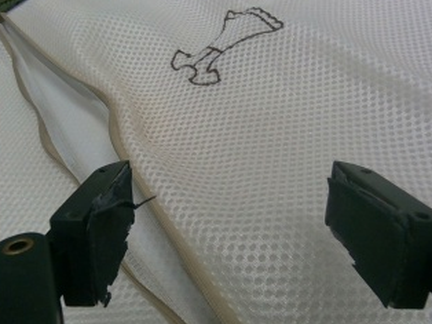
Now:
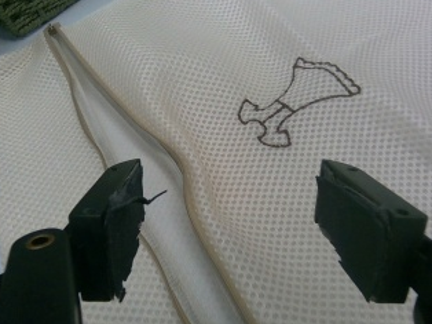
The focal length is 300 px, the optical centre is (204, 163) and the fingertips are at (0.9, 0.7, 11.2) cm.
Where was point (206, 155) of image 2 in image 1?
[139, 100]
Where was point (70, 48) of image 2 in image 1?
[14, 28]
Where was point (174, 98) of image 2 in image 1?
[107, 53]
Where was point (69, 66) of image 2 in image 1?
[12, 43]
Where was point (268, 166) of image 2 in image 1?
[199, 101]
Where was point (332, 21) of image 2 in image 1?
out of view
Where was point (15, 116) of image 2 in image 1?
out of view
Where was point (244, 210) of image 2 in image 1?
[174, 141]
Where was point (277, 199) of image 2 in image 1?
[207, 128]
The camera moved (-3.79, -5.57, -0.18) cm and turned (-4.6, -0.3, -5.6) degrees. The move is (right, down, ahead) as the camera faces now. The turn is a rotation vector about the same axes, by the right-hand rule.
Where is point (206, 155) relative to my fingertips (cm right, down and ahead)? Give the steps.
In image 1: (139, 100)
Lens distortion: small
Corrected for the turn = (139, 100) rotated by (4.6, 0.3, 5.6) degrees = (147, 68)
Disparity in y = 68 - 155 = -87 px
Pixels from centre = 68 - 163 = -95 px
Depth = (focal length * move down - pixels from centre * move ahead) / disparity = (300 * (-5.57) - (-95) * (-0.18)) / (-87) = (-1671 - 17.1) / (-87) = -1688.1 / (-87) = 19.4 cm
Right of the camera = (x - centre x) * depth / focal length = (206 - 204) * 19.4 / 300 = 0.1 cm
Down from the camera = (y - centre y) * depth / focal length = (155 - 163) * 19.4 / 300 = -0.5 cm
Offset = (right, down, depth) - fingertips = (0.1, -0.5, 19.4) - (0.9, 0.7, 11.2) = (-0.8, -1.2, 8.2) cm
Would the fingertips close on that exact spot? no
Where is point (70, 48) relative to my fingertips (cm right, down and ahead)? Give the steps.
In image 1: (14, 28)
Lens distortion: small
Corrected for the turn = (14, 28) rotated by (4.6, 0.3, 5.6) degrees = (24, -21)
Disparity in y = -21 - 48 = -69 px
Pixels from centre = -21 - 163 = -184 px
Depth = (focal length * move down - pixels from centre * move ahead) / disparity = (300 * (-5.57) - (-184) * (-0.18)) / (-69) = (-1671 - 33.12) / (-69) = -1704.12 / (-69) = 24.7 cm
Right of the camera = (x - centre x) * depth / focal length = (70 - 204) * 24.7 / 300 = -11.0 cm
Down from the camera = (y - centre y) * depth / focal length = (48 - 163) * 24.7 / 300 = -9.5 cm
Offset = (right, down, depth) - fingertips = (-11.0, -9.5, 24.7) - (0.9, 0.7, 11.2) = (-11.9, -10.2, 13.5) cm
Would the fingertips close on that exact spot? no
